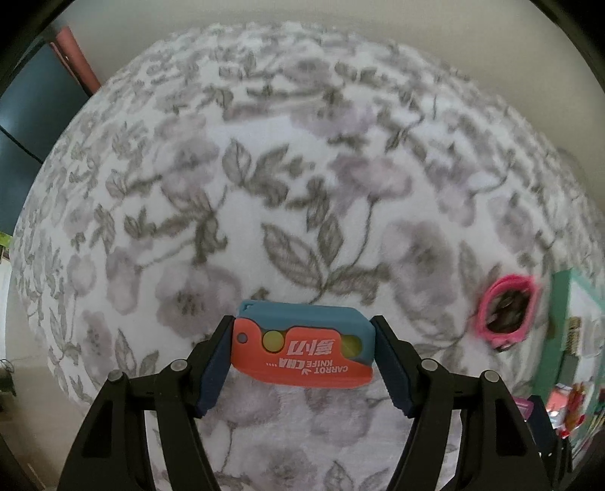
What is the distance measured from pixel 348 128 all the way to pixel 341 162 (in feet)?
0.132

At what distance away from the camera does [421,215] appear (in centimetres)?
16.4

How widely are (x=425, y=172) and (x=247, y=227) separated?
15.8 cm

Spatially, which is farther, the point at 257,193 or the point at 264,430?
the point at 257,193

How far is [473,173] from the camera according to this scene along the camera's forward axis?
16.8cm

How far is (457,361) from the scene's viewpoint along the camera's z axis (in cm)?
13.7

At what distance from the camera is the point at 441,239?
6.26 inches

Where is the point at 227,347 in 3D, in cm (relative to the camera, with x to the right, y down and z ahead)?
(-3.2, 3.8, 9.1)

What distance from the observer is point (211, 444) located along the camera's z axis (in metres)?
0.127

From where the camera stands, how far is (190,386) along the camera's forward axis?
2.53 inches

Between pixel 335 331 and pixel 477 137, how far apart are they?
10.53 inches

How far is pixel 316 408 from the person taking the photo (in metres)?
0.135

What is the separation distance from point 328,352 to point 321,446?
0.326 feet

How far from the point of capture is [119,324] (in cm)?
15.0

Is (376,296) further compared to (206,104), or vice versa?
(206,104)

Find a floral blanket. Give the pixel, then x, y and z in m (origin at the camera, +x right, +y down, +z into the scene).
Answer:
(265, 189), at (-0.028, -0.054, 0.172)

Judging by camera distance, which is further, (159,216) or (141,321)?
(159,216)

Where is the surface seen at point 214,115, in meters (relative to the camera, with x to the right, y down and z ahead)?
(-0.091, -0.151, 0.198)
